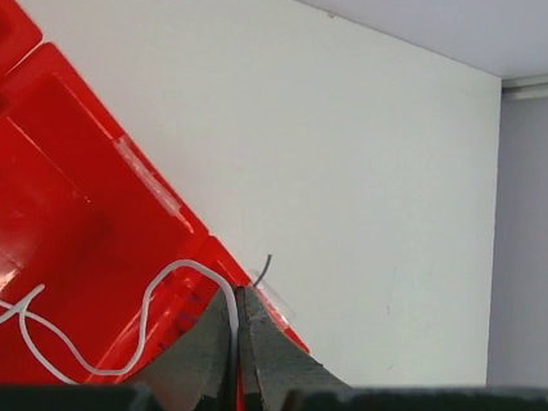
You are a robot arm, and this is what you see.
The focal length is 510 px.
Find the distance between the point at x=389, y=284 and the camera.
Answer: about 55 cm
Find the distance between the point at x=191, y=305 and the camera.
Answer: about 25 cm
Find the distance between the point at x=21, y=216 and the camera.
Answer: about 26 cm
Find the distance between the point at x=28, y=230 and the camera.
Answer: about 27 cm
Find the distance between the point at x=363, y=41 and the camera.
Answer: about 50 cm
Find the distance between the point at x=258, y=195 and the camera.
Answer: about 40 cm
